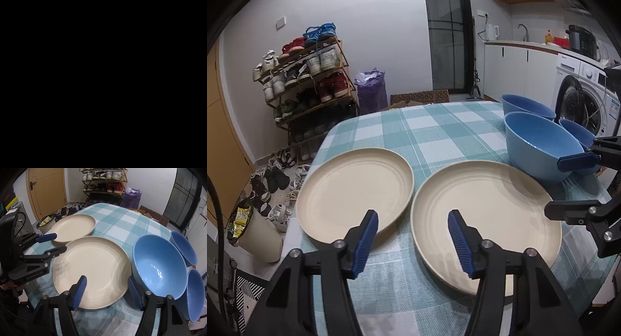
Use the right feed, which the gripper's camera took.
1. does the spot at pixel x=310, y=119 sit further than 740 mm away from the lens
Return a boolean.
True
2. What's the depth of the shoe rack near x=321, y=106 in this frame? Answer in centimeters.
About 90.3 cm.
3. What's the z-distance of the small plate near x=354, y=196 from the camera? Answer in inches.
About 9.4 in.
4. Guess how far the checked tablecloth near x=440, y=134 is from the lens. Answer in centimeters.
About 37.1 cm.
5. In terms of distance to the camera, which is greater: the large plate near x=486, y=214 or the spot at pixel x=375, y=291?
The large plate near x=486, y=214.
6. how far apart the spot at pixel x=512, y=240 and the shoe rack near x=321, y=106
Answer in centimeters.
About 119.2 cm.
